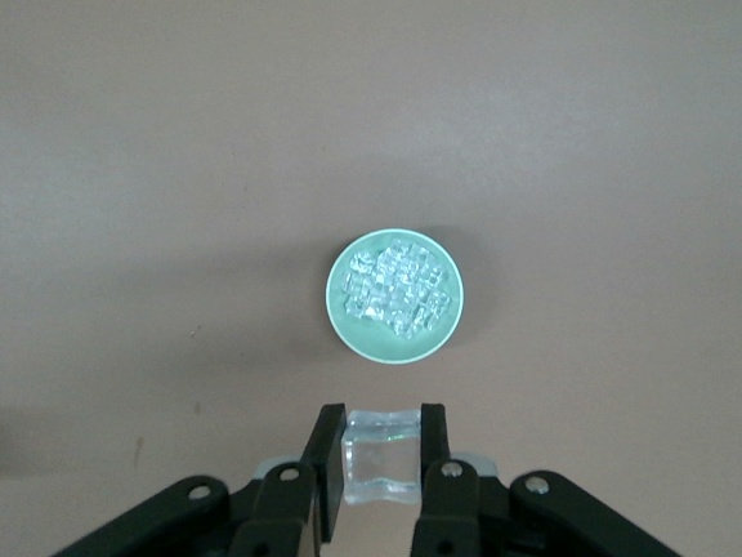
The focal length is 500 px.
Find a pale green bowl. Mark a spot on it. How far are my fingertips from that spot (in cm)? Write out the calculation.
Where the fingertips would meet: pixel (382, 431), depth ~ 16.4 cm
Pale green bowl: pixel (367, 337), depth ~ 51.3 cm
Forward = object depth - fingertip depth = 51.3 - 16.4 = 34.9 cm
Right of the fingertips ~ -3.8 cm
Down from the fingertips ~ 3.0 cm
Distance = sqrt(forward**2 + right**2 + down**2) = sqrt(34.9**2 + (-3.8)**2 + 3.0**2) = 35.2 cm
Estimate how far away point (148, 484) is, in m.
0.565
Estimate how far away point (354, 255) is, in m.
0.506
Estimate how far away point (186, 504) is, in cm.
10.3
